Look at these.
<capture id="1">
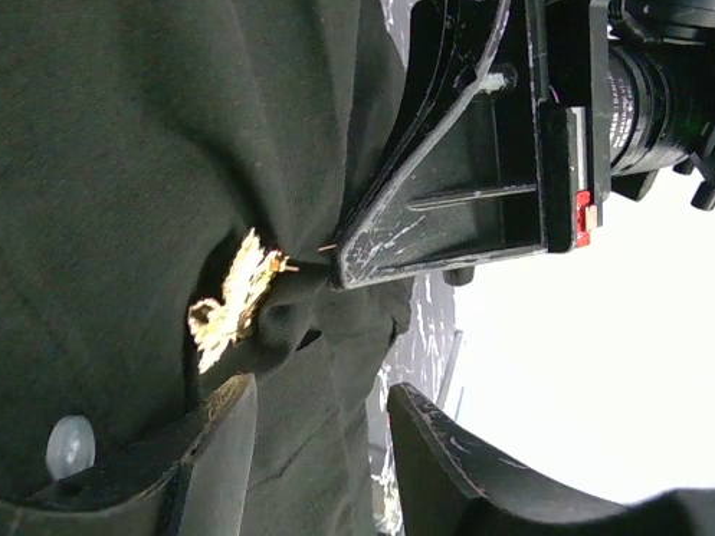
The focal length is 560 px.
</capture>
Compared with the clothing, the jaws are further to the right in the image.
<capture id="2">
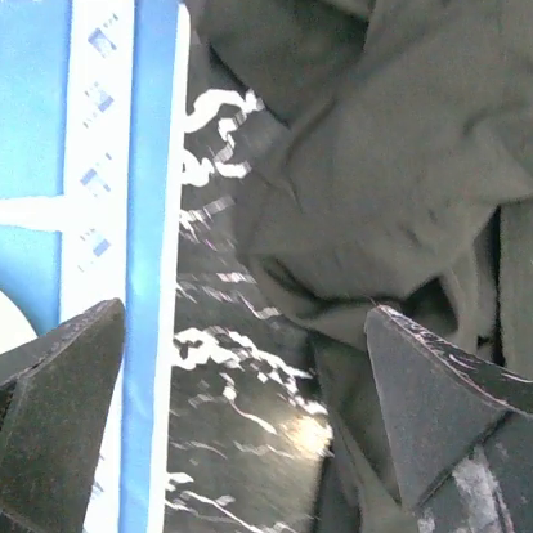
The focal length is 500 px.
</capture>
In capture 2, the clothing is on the right.
